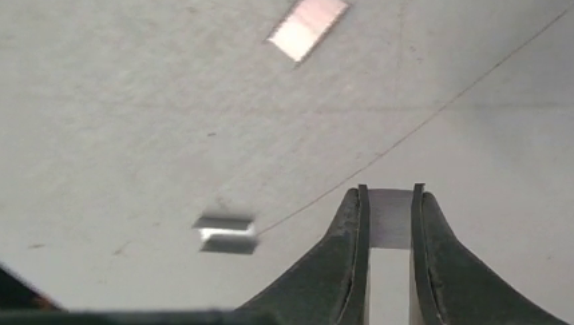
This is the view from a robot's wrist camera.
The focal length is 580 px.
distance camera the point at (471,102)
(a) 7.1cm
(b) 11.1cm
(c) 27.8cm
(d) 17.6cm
(d)
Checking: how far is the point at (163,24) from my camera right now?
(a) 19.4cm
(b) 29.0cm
(a)
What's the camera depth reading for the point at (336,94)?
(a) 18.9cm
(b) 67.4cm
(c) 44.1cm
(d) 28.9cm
(a)
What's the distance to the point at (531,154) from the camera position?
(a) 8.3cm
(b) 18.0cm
(b)
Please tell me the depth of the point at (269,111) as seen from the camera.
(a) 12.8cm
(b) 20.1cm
(b)
